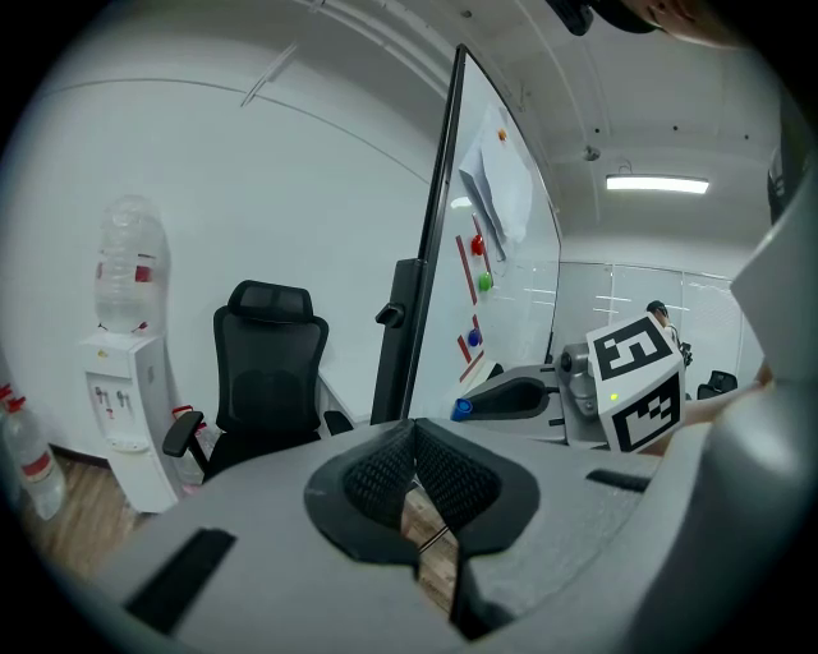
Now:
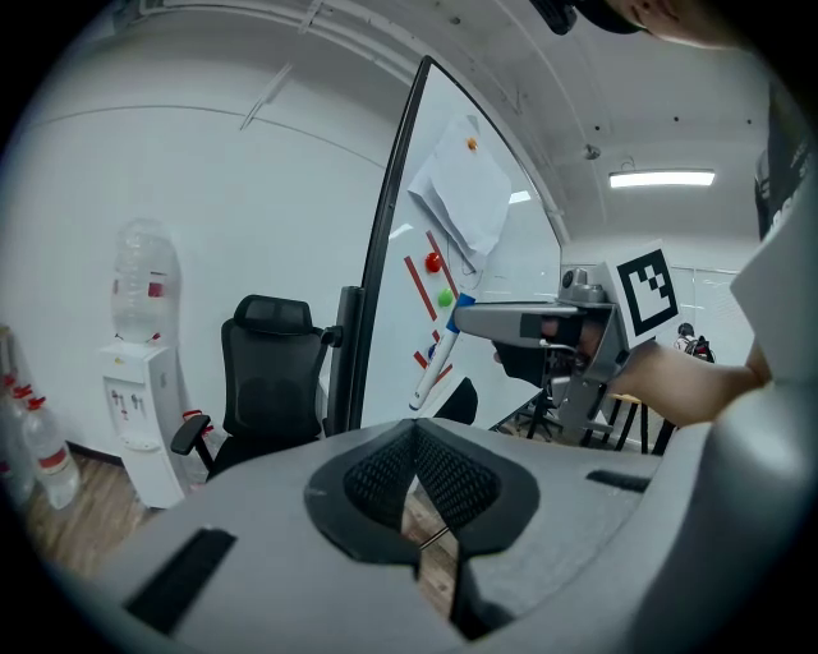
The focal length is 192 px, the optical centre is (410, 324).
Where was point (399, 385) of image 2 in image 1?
[446, 368]
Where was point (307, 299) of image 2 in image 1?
[306, 286]
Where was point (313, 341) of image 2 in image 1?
[312, 331]
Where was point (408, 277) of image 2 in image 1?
[458, 257]
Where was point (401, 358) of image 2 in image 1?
[448, 341]
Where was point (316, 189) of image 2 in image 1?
[317, 172]
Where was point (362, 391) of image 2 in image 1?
[414, 377]
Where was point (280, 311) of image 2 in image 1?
[278, 298]
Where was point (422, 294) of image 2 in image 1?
[467, 276]
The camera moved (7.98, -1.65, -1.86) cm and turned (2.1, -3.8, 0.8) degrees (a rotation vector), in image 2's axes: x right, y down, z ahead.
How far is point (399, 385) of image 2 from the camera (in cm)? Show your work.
Match in image 1: (446, 368)
Lens distortion: small
Corrected for the turn = (446, 368) rotated by (-2.1, 3.8, -0.8) degrees = (460, 376)
Disparity in x = 460 - 399 = 61 px
Pixels from centre = 460 - 410 = 50 px
Depth = (focal length * move right - pixels from centre * move ahead) / disparity = (192 * 7.98 - 50 * (-1.86)) / 61 = (1532.16 - (-93)) / 61 = 1625.16 / 61 = 26.6 cm
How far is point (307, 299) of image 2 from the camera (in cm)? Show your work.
Match in image 1: (306, 286)
Lens distortion: too large to triangulate
Estimated depth ≈ 96.2 cm
